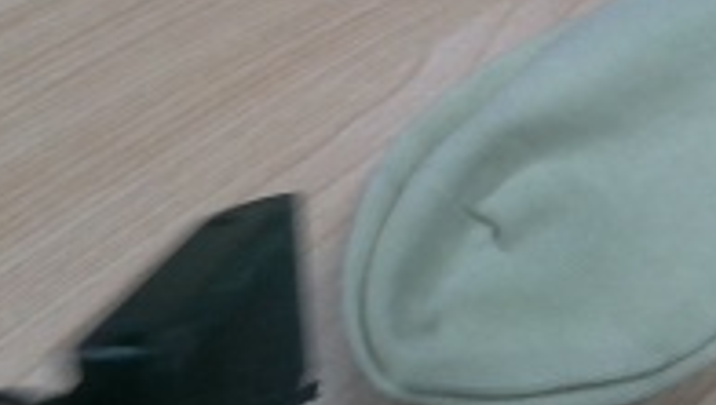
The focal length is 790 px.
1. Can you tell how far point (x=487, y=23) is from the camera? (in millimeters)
184 millimeters.
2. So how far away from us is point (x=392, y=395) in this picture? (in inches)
About 5.4 inches from the camera.
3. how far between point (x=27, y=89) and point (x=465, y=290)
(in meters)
It's about 0.106 meters.
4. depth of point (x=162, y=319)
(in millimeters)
The camera is 72 millimeters from point (x=162, y=319).
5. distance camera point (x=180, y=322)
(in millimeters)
About 71 millimeters.
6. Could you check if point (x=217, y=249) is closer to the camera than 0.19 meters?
Yes.
